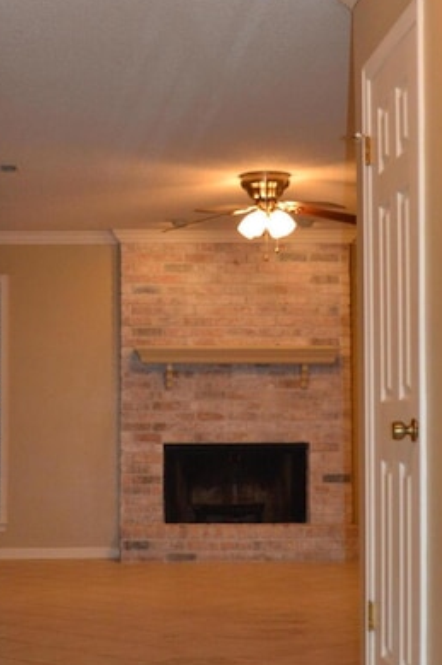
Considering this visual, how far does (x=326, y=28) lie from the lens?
5240 millimetres

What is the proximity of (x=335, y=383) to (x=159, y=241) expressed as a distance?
5.57 feet

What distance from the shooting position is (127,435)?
10045 mm

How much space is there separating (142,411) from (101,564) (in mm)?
1179

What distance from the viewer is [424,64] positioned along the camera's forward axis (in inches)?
149

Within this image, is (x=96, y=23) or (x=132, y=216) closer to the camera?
(x=96, y=23)

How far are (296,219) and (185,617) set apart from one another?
3383 millimetres

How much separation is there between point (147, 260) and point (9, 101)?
400 centimetres

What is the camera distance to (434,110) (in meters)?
3.69

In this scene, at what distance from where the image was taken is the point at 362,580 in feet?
15.3

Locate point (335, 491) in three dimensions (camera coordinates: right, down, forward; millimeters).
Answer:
(852, 1187, 10139)

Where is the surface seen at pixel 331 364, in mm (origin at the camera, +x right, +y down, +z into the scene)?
(831, 245, 10212)

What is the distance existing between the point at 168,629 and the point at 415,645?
2.96 m

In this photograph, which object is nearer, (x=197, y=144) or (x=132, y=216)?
(x=197, y=144)

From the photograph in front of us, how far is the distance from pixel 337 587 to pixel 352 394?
2375 millimetres

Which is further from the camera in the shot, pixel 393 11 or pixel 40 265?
pixel 40 265

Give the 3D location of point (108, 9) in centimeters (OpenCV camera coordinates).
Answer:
(-42, -119, 501)

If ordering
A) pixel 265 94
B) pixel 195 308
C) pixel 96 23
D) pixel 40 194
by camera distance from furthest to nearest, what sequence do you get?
pixel 195 308 > pixel 40 194 > pixel 265 94 > pixel 96 23

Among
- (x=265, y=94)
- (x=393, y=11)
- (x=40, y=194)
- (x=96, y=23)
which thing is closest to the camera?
(x=393, y=11)

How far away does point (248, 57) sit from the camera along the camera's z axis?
221 inches

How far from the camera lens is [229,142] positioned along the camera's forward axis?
717 cm

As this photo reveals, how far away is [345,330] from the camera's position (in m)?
10.3

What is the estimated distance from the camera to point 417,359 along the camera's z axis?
3826 mm
